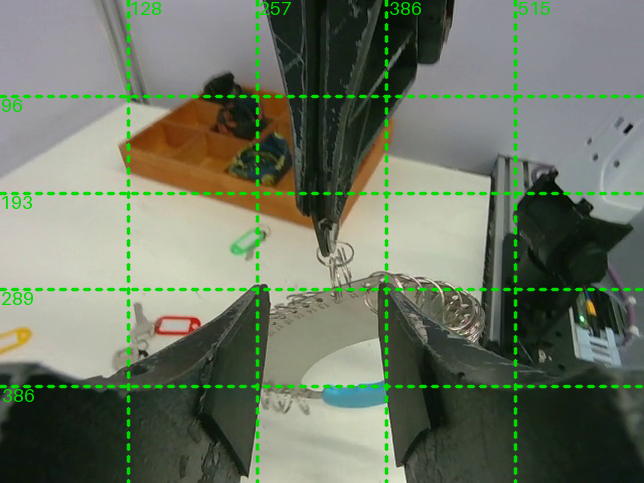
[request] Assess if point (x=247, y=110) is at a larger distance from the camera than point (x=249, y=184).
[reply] Yep
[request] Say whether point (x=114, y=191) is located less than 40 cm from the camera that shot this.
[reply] Nope
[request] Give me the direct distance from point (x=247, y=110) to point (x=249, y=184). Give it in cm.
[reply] About 17.5 cm
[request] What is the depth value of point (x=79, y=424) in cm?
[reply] About 4.1 cm
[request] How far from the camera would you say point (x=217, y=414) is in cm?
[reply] About 7.8 cm
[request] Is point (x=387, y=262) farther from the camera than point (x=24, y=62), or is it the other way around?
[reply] Point (x=24, y=62)
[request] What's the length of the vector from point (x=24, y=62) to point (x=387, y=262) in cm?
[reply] About 63.6 cm
